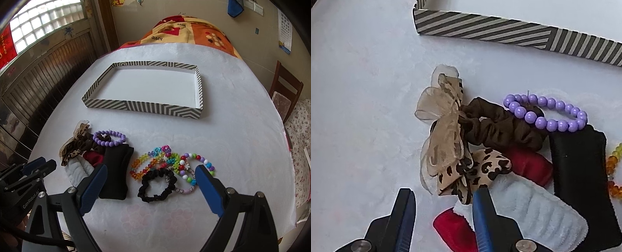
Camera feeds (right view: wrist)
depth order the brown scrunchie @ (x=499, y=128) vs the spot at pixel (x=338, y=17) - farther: The spot at pixel (x=338, y=17).
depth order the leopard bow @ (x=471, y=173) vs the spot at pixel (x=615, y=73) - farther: The spot at pixel (x=615, y=73).
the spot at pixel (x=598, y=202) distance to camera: 18.1 centimeters.
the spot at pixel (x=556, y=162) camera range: 20.1 centimeters.
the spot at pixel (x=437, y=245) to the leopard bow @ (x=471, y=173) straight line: 6.7 centimeters.
